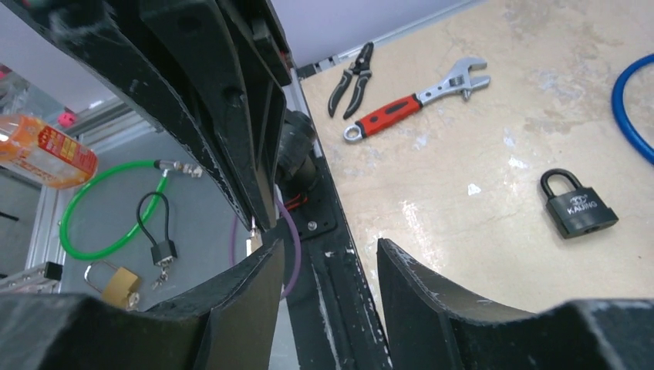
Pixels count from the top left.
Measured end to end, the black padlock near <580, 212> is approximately 8.8cm.
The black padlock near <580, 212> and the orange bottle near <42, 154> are 81.6cm apart.
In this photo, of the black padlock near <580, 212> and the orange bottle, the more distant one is the orange bottle.
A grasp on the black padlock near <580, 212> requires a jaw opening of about 5.6cm.
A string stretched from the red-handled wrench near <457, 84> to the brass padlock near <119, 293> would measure 62.2cm.
